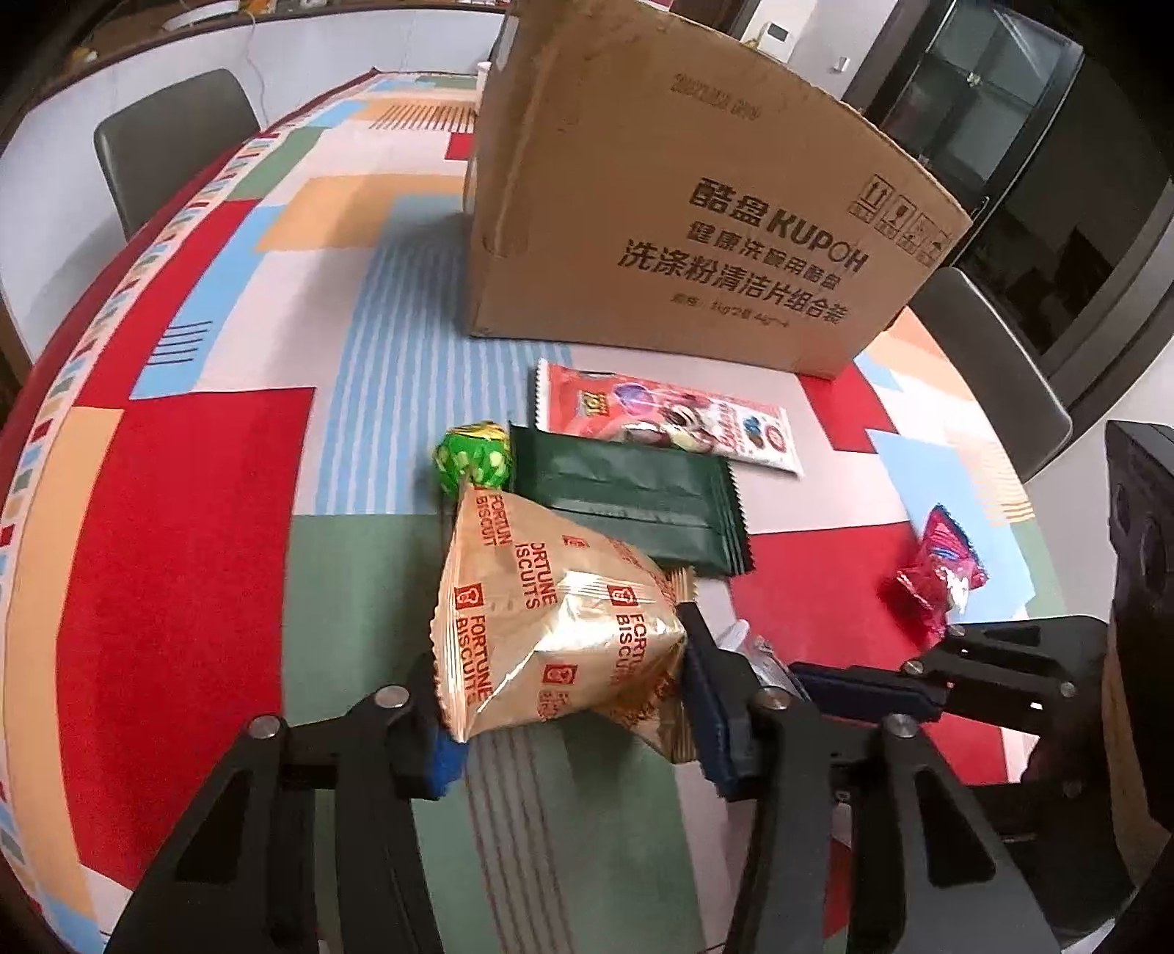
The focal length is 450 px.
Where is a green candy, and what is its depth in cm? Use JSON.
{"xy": [472, 462], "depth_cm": 12.7}
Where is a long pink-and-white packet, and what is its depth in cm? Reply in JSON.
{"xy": [661, 426], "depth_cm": 17.2}
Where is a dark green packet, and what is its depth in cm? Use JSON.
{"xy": [632, 499], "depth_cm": 15.3}
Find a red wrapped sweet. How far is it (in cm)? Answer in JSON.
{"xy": [940, 578], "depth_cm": 16.4}
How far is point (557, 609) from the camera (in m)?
0.09
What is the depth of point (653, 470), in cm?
16.2
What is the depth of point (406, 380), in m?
0.16
